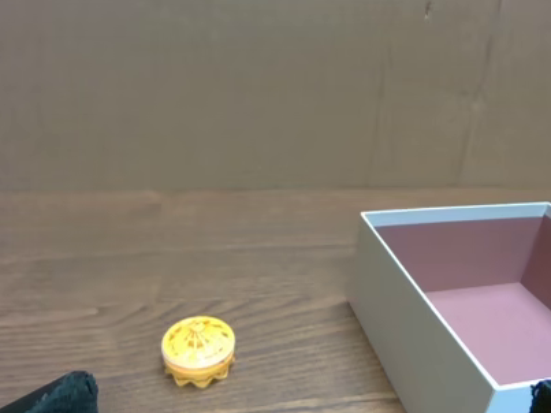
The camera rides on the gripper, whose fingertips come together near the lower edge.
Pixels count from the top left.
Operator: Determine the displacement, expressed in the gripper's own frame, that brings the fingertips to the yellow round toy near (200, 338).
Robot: left by 82 mm / down by 132 mm / forward by 184 mm
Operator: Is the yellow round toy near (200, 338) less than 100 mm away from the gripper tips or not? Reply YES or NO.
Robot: NO
